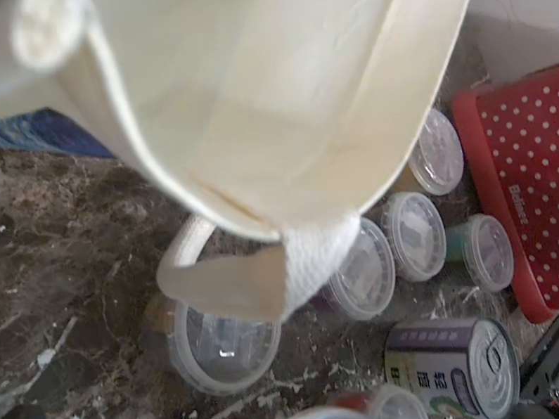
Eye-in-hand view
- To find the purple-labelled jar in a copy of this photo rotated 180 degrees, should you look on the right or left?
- Left
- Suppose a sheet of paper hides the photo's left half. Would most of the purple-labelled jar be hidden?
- No
